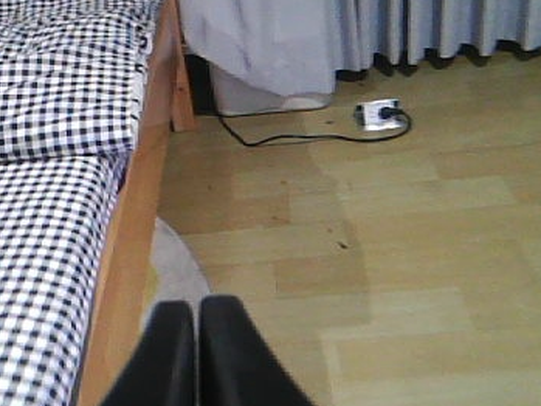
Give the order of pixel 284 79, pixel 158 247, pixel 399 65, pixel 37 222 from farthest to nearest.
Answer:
pixel 399 65 → pixel 284 79 → pixel 158 247 → pixel 37 222

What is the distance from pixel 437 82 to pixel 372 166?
494 mm

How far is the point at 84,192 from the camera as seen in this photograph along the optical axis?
1.03 meters

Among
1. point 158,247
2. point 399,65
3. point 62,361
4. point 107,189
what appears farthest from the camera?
point 399,65

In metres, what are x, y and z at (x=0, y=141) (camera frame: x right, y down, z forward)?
(-0.396, -0.089, 1.096)

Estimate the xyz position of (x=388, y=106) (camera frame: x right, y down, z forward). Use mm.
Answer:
(319, -266, 2141)

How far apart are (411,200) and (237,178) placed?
1.416ft

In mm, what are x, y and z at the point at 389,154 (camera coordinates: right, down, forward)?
(299, -125, 1989)

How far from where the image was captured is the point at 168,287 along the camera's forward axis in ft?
5.24

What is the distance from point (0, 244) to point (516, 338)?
0.93 metres

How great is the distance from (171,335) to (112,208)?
1025 mm

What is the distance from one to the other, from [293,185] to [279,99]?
0.39 m

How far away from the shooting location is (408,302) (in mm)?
1524

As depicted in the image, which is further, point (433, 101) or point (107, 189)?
point (433, 101)

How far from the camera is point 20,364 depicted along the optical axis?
2.517 ft

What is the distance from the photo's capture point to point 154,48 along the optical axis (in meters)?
1.54

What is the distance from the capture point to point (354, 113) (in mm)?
2188

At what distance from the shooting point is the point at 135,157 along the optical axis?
127.4 centimetres

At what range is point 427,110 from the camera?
85.30 inches

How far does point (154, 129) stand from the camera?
1469mm

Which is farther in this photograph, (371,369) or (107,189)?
(371,369)

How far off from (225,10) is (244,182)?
1.592 feet
